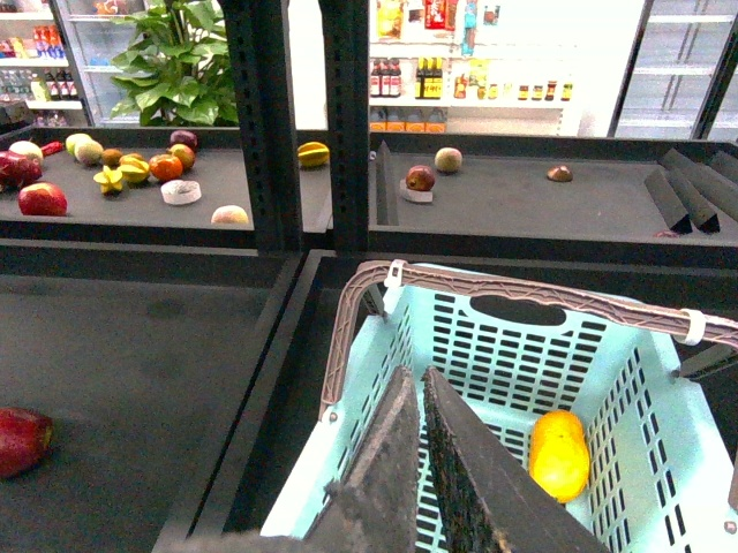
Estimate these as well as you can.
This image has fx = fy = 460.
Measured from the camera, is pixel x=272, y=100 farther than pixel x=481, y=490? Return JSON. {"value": true}
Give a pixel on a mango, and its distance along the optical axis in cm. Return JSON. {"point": [560, 454], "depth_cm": 49}
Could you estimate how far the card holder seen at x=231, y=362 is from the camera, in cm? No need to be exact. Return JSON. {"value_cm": null}
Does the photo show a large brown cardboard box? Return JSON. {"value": false}
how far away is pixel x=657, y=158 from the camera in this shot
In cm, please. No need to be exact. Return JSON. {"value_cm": 148}
